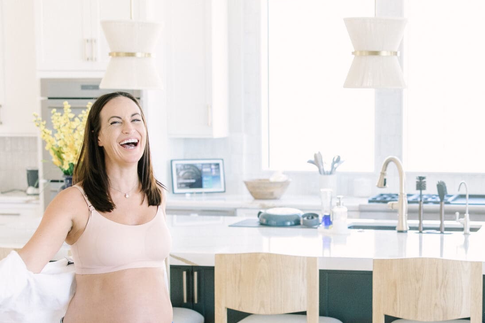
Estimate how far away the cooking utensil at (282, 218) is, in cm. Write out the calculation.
Opposite edges: (257, 216), (301, 216)
Real size ≈ 22.6 cm
Apparent size = 301 - 257 = 44 px
Focal length ≈ 1000 px
Distance from the camera = focal length × real size / apparent size = 1000 × 22.6 / 44 = 513.6 cm
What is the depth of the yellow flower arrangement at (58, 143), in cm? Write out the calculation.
Opposite edges: (65, 102), (65, 175)
Real size ≈ 34.7 cm
Apparent size = 175 - 102 = 73 px
Distance from the camera = focal length × real size / apparent size = 1000 × 34.7 / 73 = 475.3 cm
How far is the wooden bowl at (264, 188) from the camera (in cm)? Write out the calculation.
Opposite edges: (244, 183), (289, 183)
Real size ≈ 30.1 cm
Apparent size = 289 - 244 = 45 px
Distance from the camera = focal length × real size / apparent size = 1000 × 30.1 / 45 = 668.9 cm
